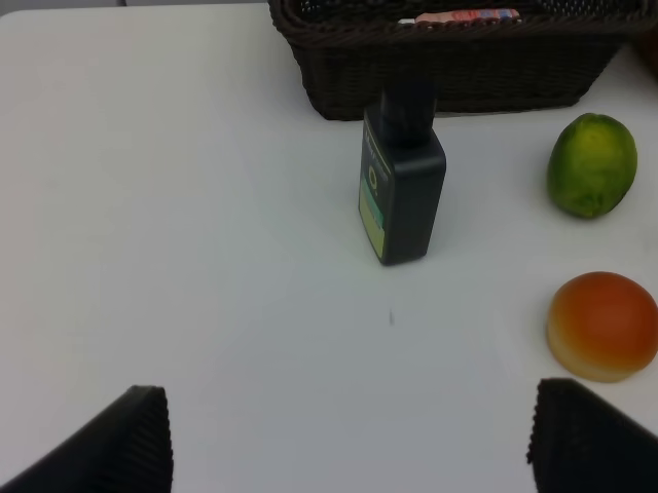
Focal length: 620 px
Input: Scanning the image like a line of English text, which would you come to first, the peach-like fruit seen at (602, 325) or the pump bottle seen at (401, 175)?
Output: The pump bottle.
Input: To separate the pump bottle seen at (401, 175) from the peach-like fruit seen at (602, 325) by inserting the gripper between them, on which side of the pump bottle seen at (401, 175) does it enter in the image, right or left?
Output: Right.
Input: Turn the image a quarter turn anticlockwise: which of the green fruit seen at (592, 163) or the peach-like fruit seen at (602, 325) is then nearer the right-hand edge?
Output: The peach-like fruit.
